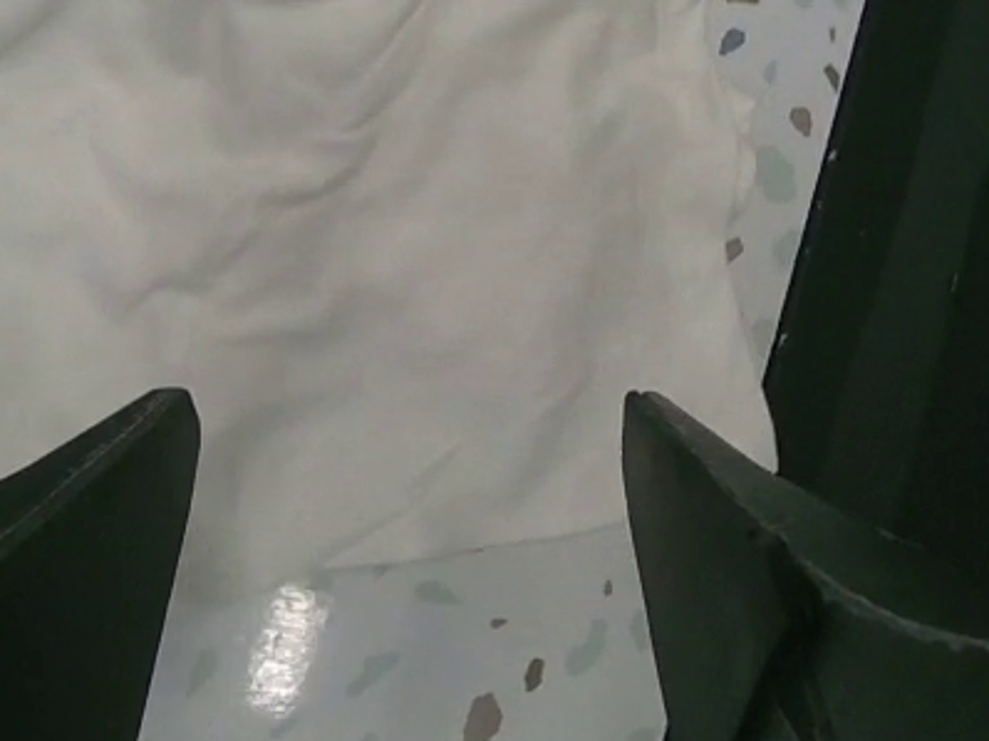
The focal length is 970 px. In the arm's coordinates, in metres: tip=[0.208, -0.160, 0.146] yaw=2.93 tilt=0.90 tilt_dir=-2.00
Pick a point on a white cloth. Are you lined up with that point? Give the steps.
White cloth: pixel (281, 105)
Where the gripper would land, going straight down: (302, 348)
Error right in the image: about -0.007 m
Error up in the image: about 0.068 m
Image right, in the arm's axes = (cos(yaw), sin(yaw)) = (cos(2.93), sin(2.93)) = (-0.978, 0.210)
Image up, in the arm's axes = (-sin(yaw), cos(yaw)) = (-0.210, -0.978)
Move = error right * image right + error up * image up = -0.007 * (-0.978, 0.210) + 0.068 * (-0.210, -0.978) = (-0.007, -0.068) m
New position = tip + move = (0.208, -0.160) + (-0.007, -0.068) = (0.201, -0.228) m
Distance to move = sqrt((-0.007)^2 + (-0.068)^2) = 0.068 m
Lined up (within 0.02 m)? 0.068 >= 0.02, so no
